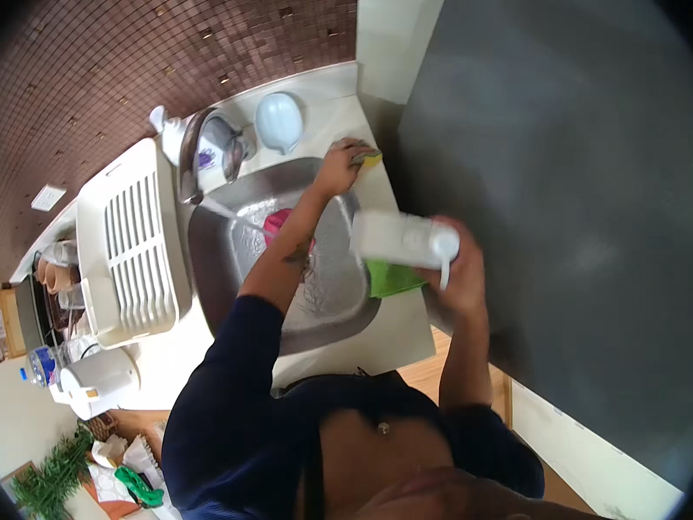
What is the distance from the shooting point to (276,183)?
0.689 m

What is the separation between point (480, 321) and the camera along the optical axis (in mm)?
297

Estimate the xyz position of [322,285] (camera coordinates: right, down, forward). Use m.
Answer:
(-0.063, 0.066, 0.699)

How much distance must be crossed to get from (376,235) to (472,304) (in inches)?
5.51

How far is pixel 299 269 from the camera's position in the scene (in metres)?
0.395

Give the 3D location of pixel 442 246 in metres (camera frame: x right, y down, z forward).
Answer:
(0.086, -0.012, 0.226)

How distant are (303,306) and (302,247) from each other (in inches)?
13.88

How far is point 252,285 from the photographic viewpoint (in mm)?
358

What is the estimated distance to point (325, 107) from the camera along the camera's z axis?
500mm

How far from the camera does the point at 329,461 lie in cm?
17.0

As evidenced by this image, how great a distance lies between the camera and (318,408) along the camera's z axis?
9.45 inches

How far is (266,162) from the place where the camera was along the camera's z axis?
0.512m

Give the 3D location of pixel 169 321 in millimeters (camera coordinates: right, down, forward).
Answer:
(-357, 121, 441)

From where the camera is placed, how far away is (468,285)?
28.5 cm
